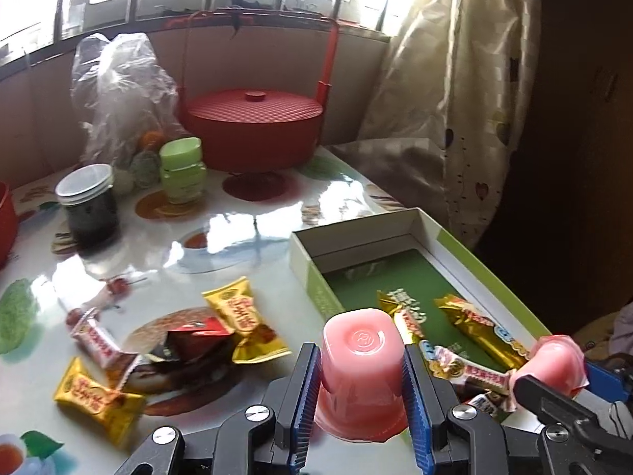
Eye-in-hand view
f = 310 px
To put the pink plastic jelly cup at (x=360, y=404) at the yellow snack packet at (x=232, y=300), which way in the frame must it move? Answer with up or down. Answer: up
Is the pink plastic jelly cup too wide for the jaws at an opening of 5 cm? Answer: no
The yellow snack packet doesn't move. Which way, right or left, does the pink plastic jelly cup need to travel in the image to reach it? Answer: left
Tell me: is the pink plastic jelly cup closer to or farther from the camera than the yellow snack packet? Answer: closer
